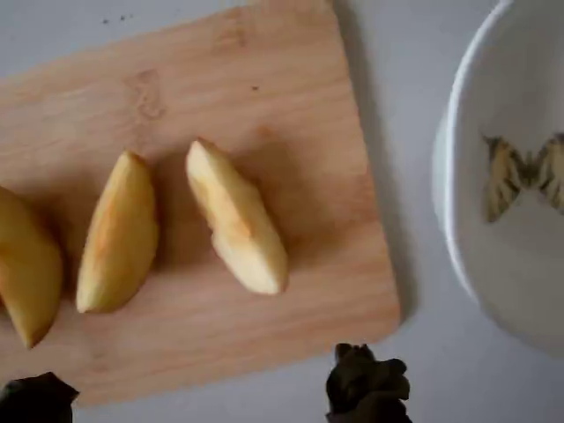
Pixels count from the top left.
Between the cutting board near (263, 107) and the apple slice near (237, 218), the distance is 2.8 inches.
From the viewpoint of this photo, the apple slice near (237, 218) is 5.8 inches away.
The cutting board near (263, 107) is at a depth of 6.9 inches.
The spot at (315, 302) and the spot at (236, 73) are 5.4 inches apart.
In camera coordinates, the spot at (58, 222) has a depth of 7.2 inches.
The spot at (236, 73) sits 6.9 inches from the camera.
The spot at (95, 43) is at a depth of 7.1 inches.
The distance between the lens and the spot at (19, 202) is 6.6 inches.
